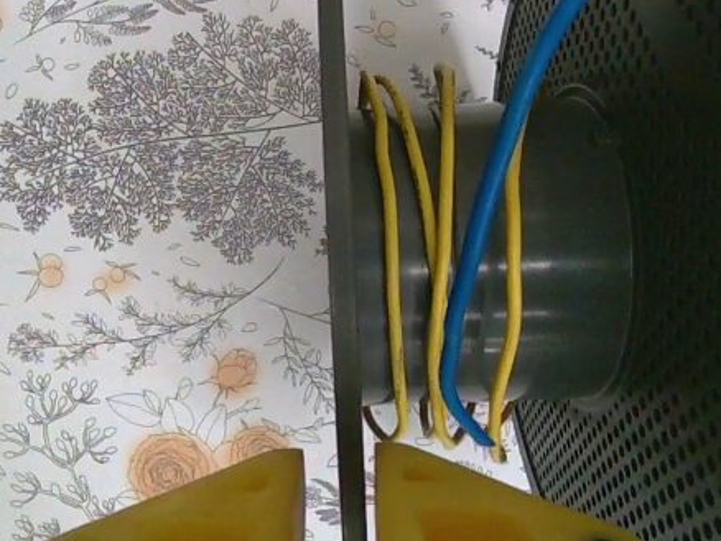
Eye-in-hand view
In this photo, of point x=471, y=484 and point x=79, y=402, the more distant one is point x=79, y=402.
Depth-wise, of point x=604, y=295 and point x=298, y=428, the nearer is point x=604, y=295.
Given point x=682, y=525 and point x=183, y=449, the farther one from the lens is point x=183, y=449.
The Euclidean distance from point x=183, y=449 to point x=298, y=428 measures 5 cm.
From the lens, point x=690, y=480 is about 12 cm away.
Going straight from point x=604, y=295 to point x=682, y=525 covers 5 cm.
